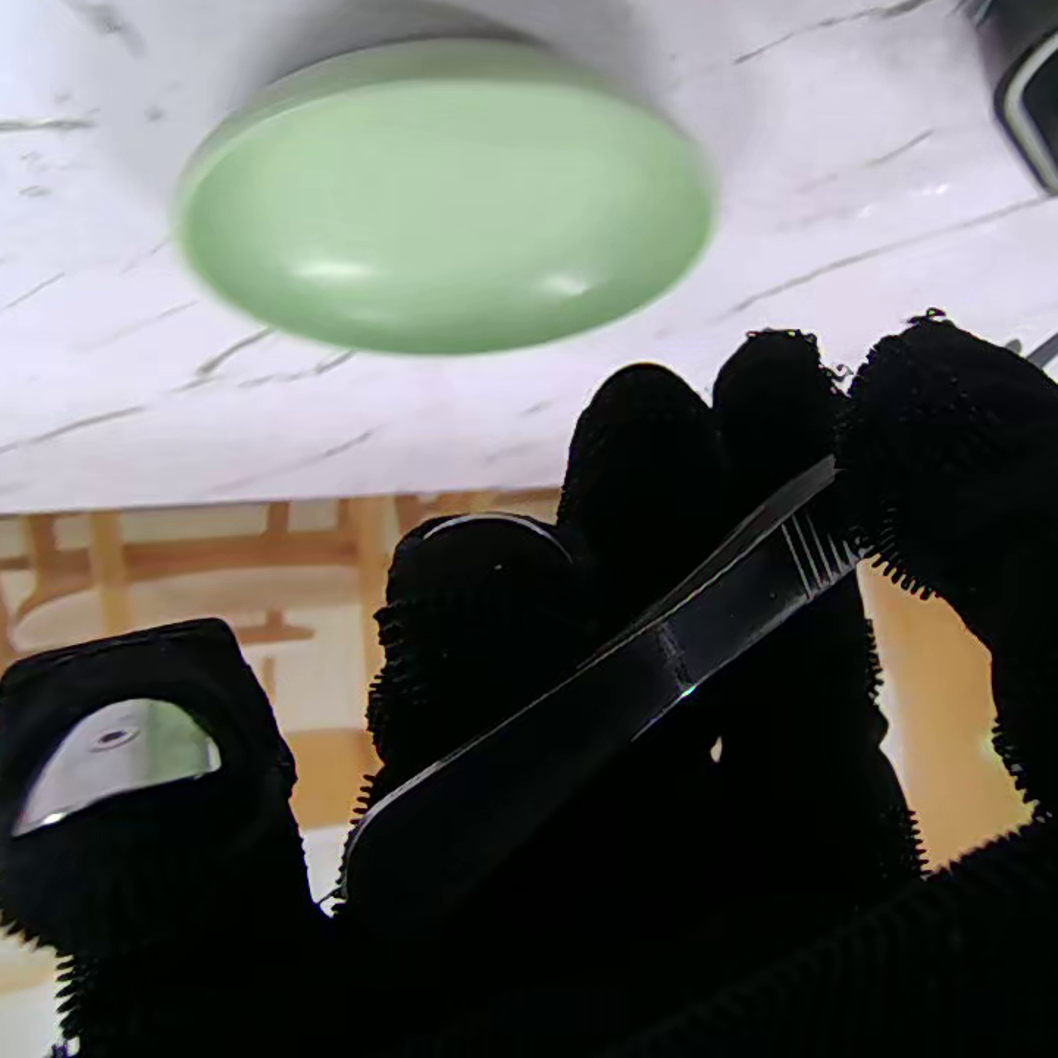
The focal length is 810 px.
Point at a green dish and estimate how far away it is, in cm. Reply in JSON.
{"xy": [444, 203], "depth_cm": 15.9}
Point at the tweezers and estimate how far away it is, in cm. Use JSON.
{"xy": [470, 810], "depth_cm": 8.7}
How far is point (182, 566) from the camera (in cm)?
42.5
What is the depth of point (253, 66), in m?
0.13
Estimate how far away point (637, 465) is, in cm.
10.6
